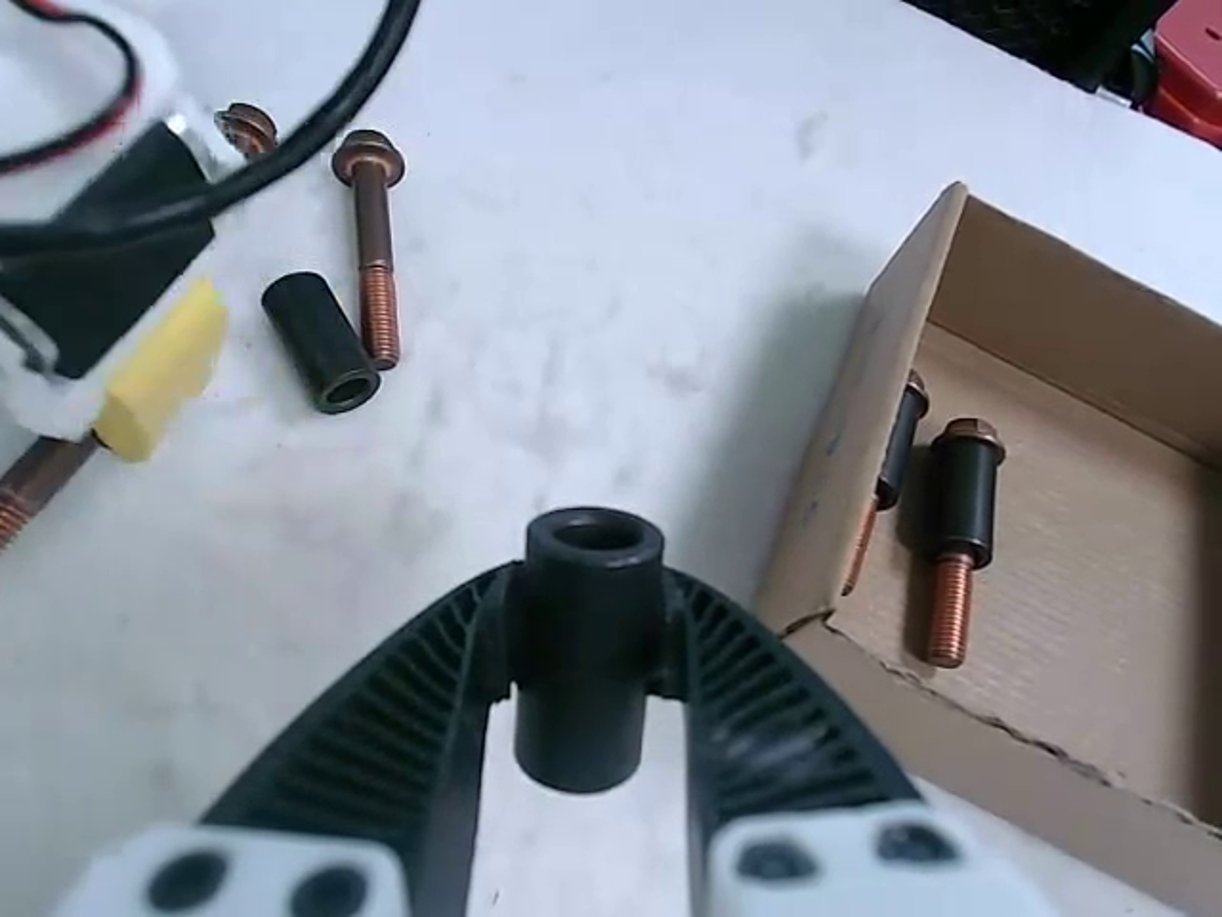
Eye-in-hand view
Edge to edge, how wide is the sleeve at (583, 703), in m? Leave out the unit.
0.022
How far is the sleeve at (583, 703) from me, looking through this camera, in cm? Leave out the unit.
12.3
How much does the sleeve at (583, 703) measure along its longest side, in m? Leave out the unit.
0.043
